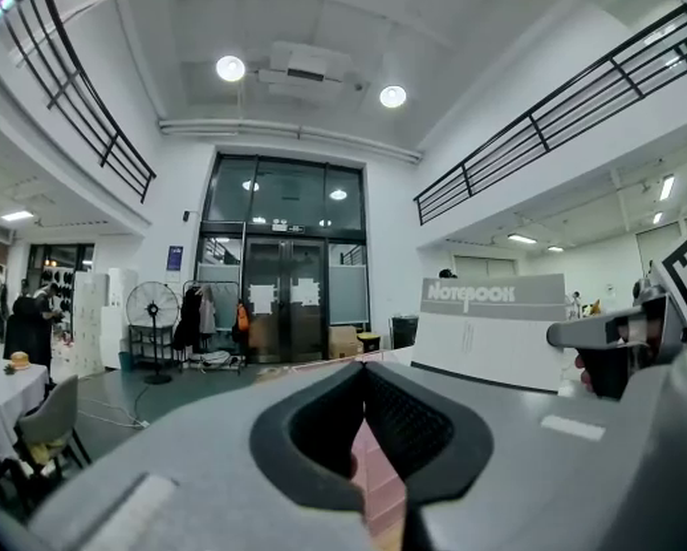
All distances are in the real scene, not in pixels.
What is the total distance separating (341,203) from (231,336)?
136.60 inches

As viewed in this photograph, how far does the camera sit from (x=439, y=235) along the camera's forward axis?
3.608 metres

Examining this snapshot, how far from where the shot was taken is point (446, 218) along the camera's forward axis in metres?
3.417

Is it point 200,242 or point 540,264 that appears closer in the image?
point 200,242

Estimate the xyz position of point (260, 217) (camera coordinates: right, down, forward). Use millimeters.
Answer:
(-1664, -1149, 3784)

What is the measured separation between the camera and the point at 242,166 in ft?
12.509

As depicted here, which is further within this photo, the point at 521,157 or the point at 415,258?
the point at 415,258

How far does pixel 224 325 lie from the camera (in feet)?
10.772

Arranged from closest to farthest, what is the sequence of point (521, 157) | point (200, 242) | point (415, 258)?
point (521, 157) → point (200, 242) → point (415, 258)

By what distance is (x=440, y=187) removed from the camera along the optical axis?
362.3 centimetres

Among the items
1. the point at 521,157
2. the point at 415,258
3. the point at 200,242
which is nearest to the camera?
the point at 521,157

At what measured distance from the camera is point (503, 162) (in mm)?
2292

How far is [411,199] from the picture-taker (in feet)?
14.680

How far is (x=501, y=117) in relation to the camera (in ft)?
6.990

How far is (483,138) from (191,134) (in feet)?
18.379

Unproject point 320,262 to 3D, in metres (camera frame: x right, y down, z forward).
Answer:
(-0.462, -0.262, 3.956)

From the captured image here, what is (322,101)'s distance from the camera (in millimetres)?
3269

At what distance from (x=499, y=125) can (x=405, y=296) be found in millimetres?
3686

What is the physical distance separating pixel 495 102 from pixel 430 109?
1.662m

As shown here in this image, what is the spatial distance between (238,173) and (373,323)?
13.928ft

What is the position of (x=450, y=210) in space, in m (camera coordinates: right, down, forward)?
(1.980, -1.211, 3.309)

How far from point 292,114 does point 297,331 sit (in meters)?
4.482
